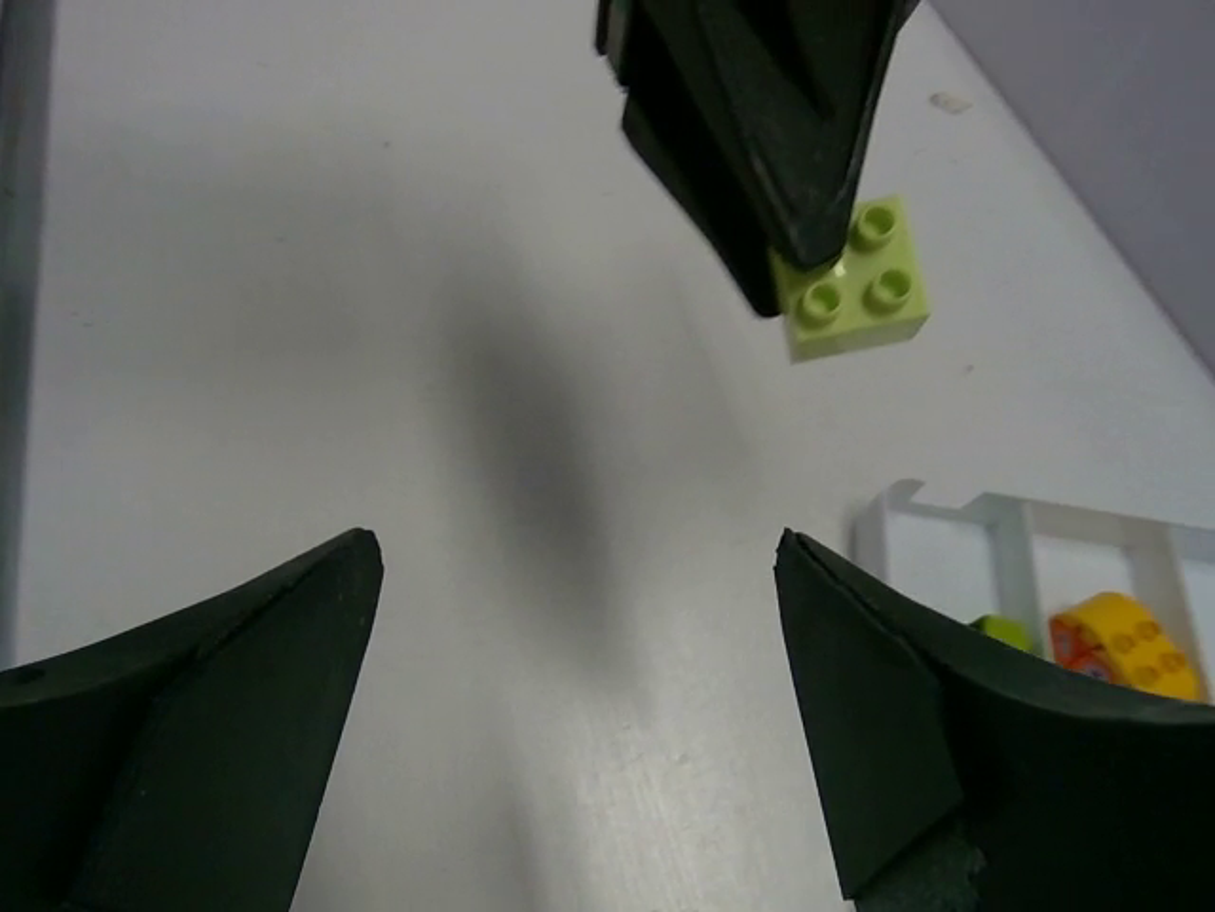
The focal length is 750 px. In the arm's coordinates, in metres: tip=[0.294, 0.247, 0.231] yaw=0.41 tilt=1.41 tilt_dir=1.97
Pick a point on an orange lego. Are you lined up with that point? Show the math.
Orange lego: pixel (1126, 648)
Going straight down, the gripper lands at: (539, 741)
Gap right in the image ≈ 0.270 m
Gap up in the image ≈ 0.041 m
Image right, in the arm's axes = (cos(yaw), sin(yaw)) = (cos(0.41), sin(0.41)) = (0.917, 0.399)
Image up, in the arm's axes = (-sin(yaw), cos(yaw)) = (-0.399, 0.917)
Move = gap right · image right + gap up · image up = 0.270 · (0.917, 0.399) + 0.041 · (-0.399, 0.917) = (0.231, 0.145) m
Target = tip + move = (0.294, 0.247) + (0.231, 0.145) = (0.525, 0.392) m
Distance to move = √(0.231² + 0.145²) = 0.273 m
Lined up (within 0.02 m)? 0.273 ≥ 0.02, so no
